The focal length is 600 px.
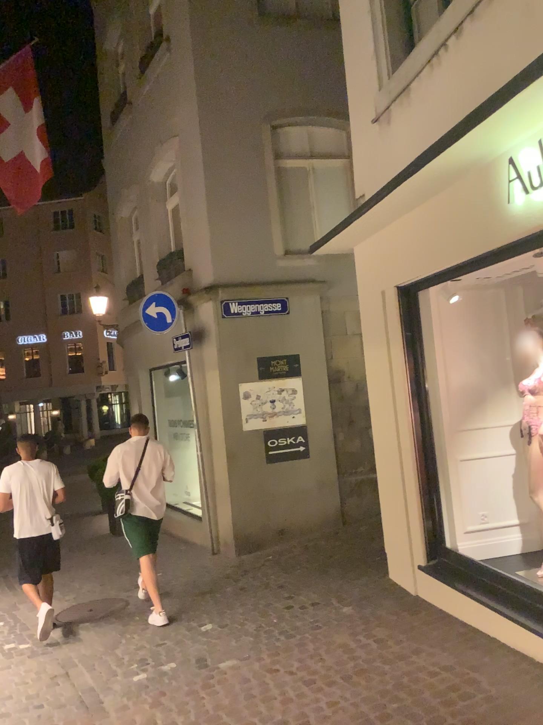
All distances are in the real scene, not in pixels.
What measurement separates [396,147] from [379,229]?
64 centimetres

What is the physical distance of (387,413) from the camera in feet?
16.4

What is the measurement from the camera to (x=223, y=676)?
3.89 metres

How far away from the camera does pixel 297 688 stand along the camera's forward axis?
3611mm

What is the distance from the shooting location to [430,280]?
166 inches

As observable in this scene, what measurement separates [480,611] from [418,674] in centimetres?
70

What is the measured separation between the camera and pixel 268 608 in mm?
4988

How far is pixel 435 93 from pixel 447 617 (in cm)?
364

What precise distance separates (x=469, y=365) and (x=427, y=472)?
94 centimetres

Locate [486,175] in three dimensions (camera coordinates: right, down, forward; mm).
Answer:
(1253, -1036, 3488)

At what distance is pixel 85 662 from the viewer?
4.38 meters

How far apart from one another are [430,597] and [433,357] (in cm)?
186

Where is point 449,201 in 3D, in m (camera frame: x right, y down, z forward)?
(1.16, -0.99, 3.89)

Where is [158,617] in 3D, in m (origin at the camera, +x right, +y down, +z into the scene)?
(-0.93, 2.18, 4.99)

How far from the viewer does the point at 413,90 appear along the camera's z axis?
4.39 meters

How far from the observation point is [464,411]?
4.86 m

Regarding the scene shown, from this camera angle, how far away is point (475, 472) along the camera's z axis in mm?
4828
